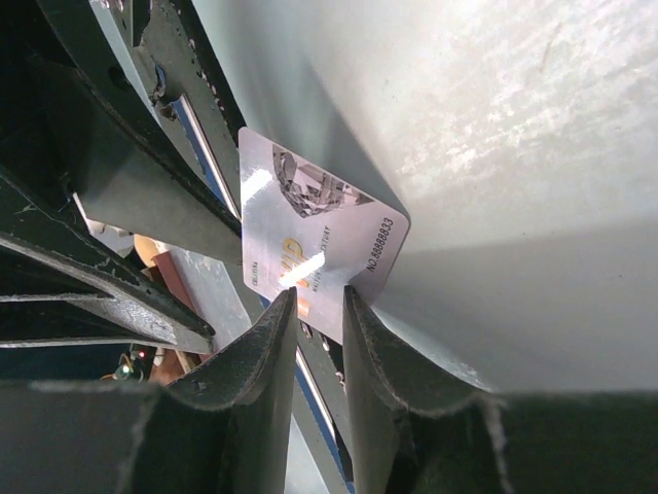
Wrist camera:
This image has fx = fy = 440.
Question: I'd like the distance from the camera to the silvery credit card seen at (317, 226). I need it in cm. Round it. Leave out the unit.
Answer: 14

Question: What is the distance between the camera and point (404, 228) in cm? Round it. Leave out the unit.
Answer: 11

Question: Depth to point (298, 227), please. I need it in cm. Round it. Leave out the unit.
Answer: 15

Question: distance point (298, 227) and point (514, 342)
I need it in cm. Round it. Leave out the unit.
Answer: 8

Question: What is the true 3D distance from point (369, 182) to the silvery credit card seen at (317, 226) in cm? Round it. Leave out the unit.
Answer: 3

Question: Need depth of point (365, 308) from the camera. I need it in cm. Round it. Leave out the unit.
Answer: 12

Question: please estimate depth for point (514, 342)
I need it in cm. Round it. Leave out the unit.
Answer: 10

Question: Which sits closer to the camera, point (369, 182) or point (388, 343), in this frame?
Answer: point (388, 343)

